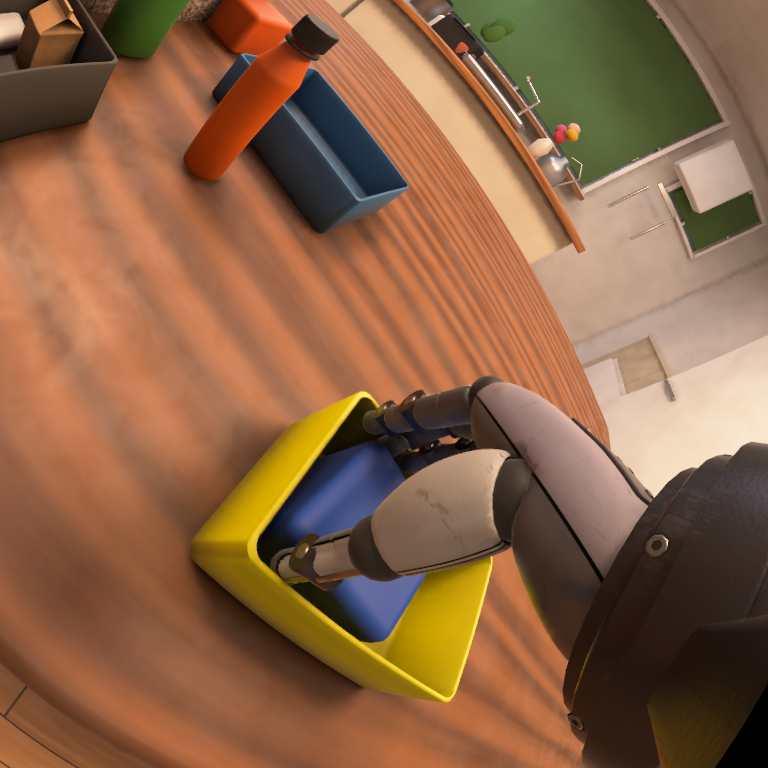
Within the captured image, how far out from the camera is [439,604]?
0.697ft

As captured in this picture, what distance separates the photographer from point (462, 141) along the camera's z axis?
5.394 ft

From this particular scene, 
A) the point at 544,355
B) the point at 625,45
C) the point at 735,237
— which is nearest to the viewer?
the point at 544,355

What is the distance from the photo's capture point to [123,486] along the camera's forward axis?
13.6cm

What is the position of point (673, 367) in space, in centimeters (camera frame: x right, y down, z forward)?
(215.1, -12.3, 234.2)

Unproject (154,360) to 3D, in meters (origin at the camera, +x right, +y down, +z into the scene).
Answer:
(-0.112, -0.011, 0.167)

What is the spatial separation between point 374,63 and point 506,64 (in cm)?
270.5

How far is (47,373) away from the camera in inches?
4.84

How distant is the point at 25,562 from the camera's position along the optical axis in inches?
3.60

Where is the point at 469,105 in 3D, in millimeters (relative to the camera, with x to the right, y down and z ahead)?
(415, -1352, 1527)

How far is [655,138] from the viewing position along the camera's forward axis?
223.0cm

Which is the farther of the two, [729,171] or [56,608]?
[729,171]

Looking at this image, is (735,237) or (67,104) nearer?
(67,104)

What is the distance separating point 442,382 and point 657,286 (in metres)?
3.72

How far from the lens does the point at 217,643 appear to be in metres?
0.14

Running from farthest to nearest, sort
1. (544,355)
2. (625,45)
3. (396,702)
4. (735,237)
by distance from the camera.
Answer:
(735,237) → (625,45) → (544,355) → (396,702)

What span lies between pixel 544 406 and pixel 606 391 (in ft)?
9.49

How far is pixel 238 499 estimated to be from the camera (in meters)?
0.16

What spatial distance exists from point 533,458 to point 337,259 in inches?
10.84

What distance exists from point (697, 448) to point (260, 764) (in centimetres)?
223.1

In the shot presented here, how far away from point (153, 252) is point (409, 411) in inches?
6.50

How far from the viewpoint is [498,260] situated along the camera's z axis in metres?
0.75

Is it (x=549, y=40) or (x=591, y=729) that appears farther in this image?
(x=549, y=40)
